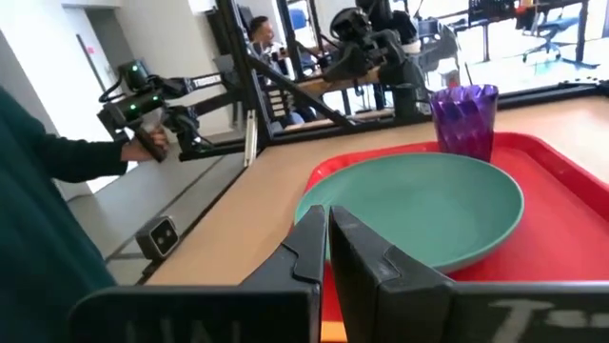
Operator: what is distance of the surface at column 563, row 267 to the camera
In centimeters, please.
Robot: 27.6 cm, roughly.
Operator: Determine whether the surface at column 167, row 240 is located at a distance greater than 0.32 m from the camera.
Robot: Yes.
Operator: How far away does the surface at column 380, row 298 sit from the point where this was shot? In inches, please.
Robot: The depth is 2.4 in.
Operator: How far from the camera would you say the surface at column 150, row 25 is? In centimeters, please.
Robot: About 367.6 cm from the camera.
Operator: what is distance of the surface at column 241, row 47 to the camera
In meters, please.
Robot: 0.788 m from the camera.
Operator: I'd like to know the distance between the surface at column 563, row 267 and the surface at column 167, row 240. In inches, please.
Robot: Roughly 19.1 in.
